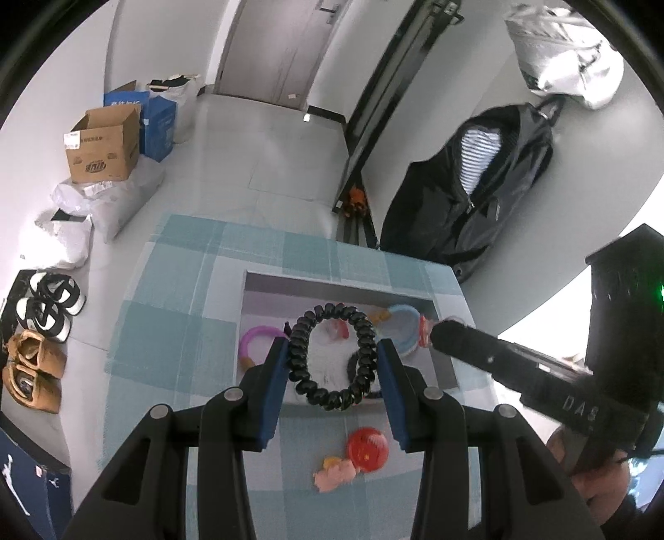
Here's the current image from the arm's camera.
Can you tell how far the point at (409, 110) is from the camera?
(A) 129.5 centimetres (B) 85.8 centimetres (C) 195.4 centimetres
B
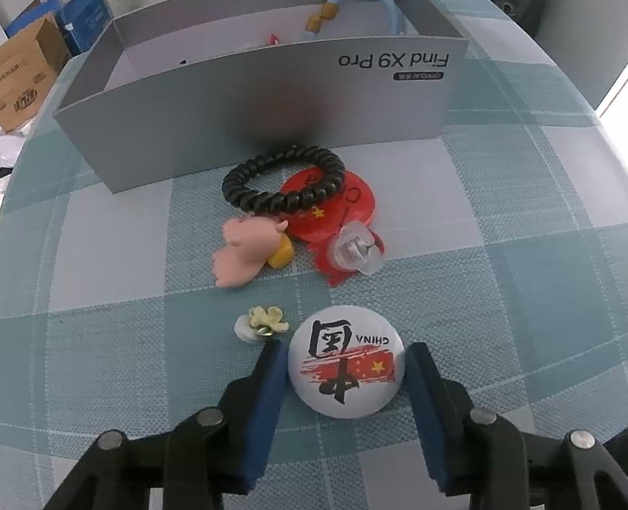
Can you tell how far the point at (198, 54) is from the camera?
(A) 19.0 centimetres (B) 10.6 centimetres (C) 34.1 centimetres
A
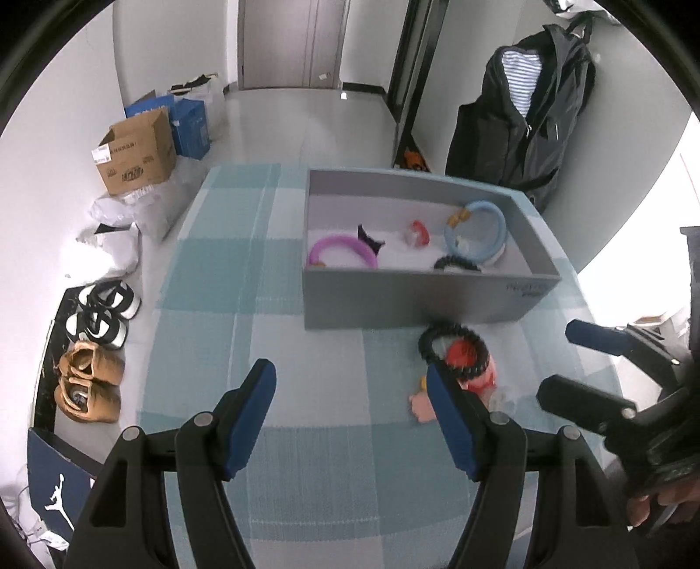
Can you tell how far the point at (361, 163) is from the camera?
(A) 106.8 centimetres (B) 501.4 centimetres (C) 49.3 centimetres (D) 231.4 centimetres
A
